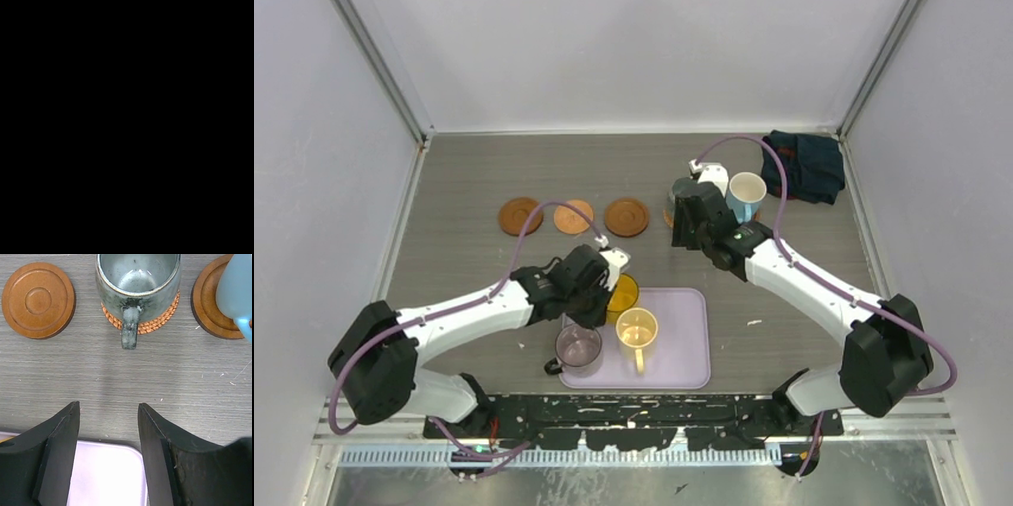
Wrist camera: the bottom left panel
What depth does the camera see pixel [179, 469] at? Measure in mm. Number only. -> 61
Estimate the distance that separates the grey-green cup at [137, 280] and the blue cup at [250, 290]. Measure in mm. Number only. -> 137
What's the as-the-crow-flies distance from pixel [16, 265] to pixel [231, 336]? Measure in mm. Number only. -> 321
